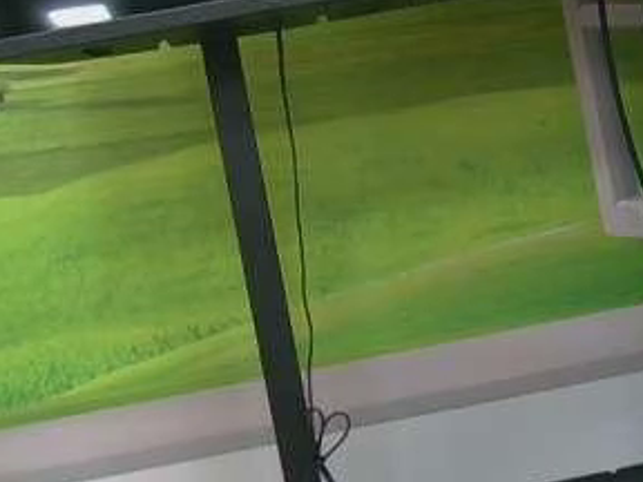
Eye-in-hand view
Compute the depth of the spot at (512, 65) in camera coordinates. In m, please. 1.118m.
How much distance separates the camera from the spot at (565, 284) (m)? 1.104m.
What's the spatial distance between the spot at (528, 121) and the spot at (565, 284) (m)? 0.212m.
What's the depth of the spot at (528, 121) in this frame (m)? 1.115m.
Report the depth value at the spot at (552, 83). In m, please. 1.117m.
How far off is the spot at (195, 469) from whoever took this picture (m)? 1.096m.
